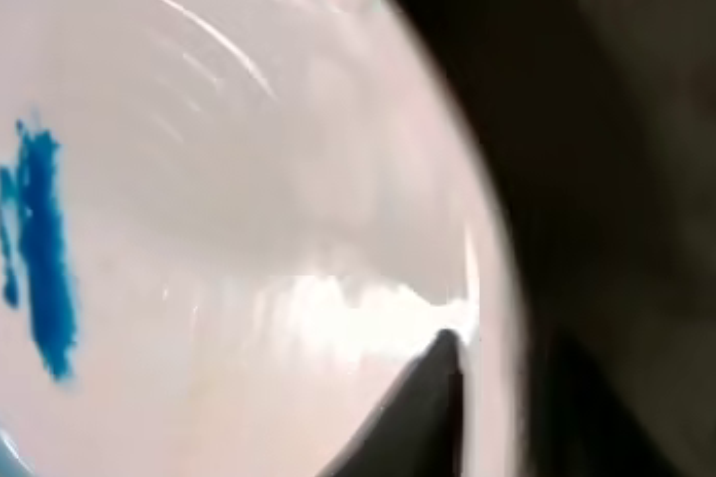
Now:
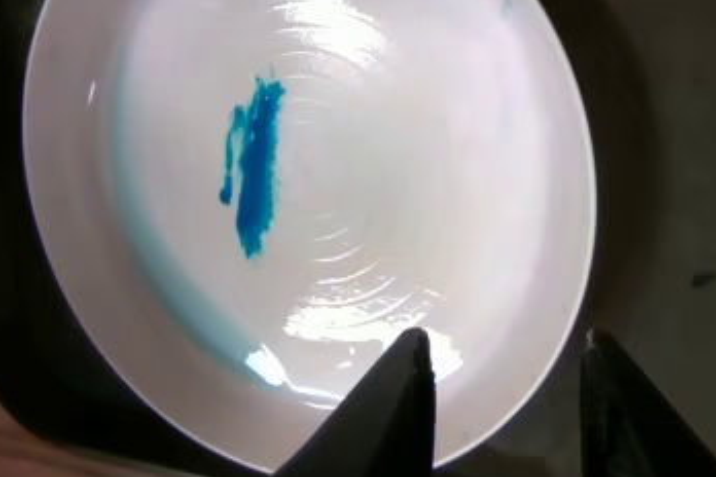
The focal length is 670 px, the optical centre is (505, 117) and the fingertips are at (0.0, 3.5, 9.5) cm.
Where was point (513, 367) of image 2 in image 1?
out of view
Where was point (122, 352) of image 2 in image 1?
out of view
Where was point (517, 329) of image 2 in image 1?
out of view
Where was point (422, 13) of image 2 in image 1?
[236, 19]
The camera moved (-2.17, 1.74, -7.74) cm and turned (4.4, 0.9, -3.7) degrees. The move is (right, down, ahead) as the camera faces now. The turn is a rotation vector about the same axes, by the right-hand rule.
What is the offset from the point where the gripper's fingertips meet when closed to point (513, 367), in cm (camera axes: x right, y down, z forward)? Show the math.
Match in image 1: out of view, so can't triangulate
Depth ≈ 18.3 cm
Right of the camera = (x − centre x) × depth ÷ focal length = (513 − 505) × 18.3 ÷ 670 = 0.2 cm
Down from the camera = (y − centre y) × depth ÷ focal length = (367 − 117) × 18.3 ÷ 670 = 6.8 cm
From the fingertips = (right, down, depth) − fingertips = (0.2, 6.8, 18.3) − (0.0, 3.5, 9.5) = (0.2, 3.3, 8.8) cm
If I closed now, would that point be between the fingertips? no
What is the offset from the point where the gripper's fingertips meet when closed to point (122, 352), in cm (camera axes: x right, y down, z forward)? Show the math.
Match in image 1: out of view, so can't triangulate
Depth ≈ 22.0 cm
Right of the camera = (x − centre x) × depth ÷ focal length = (122 − 505) × 22.0 ÷ 670 = -12.6 cm
Down from the camera = (y − centre y) × depth ÷ focal length = (352 − 117) × 22.0 ÷ 670 = 7.7 cm
From the fingertips = (right, down, depth) − fingertips = (-12.6, 7.7, 22.0) − (0.0, 3.5, 9.5) = (-12.6, 4.2, 12.5) cm
If I closed now, would that point be between the fingertips? no
